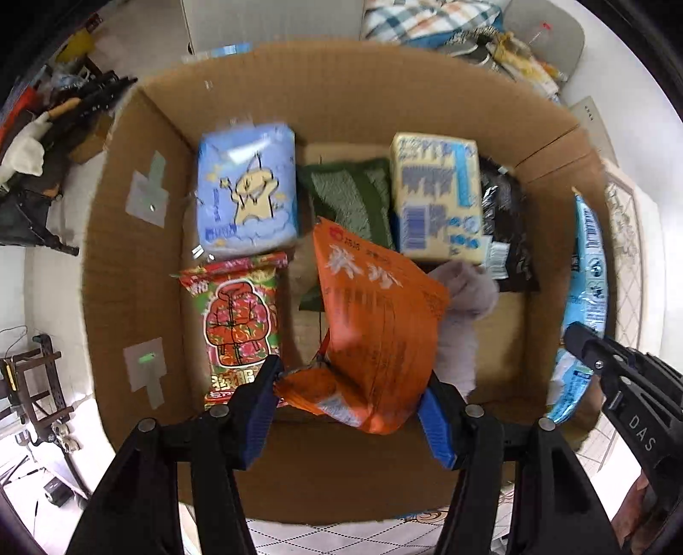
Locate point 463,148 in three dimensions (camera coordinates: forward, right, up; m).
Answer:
(0.153, 0.086, 0.102)

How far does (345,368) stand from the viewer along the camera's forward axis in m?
0.098

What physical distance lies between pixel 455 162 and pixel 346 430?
0.705 ft

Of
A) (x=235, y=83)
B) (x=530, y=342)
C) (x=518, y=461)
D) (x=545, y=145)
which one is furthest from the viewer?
(x=530, y=342)

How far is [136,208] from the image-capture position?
0.125m

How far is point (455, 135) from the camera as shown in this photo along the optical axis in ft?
0.568

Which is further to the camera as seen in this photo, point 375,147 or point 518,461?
point 375,147

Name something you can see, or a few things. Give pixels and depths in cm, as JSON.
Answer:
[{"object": "orange snack bag", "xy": [376, 325], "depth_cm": 9.6}, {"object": "open cardboard box", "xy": [128, 273], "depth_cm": 12.4}]

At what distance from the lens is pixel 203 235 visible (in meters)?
0.157

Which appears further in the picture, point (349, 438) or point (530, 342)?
point (530, 342)

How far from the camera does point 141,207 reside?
0.130m

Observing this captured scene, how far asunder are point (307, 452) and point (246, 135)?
228 mm

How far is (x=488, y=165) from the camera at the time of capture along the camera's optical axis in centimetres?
17.8

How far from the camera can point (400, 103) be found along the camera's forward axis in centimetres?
14.3

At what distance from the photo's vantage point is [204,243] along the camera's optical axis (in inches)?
6.18

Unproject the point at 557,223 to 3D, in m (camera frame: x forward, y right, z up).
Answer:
(0.167, 0.187, 0.059)

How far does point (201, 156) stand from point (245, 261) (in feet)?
0.297

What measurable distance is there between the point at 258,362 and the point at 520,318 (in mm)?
234
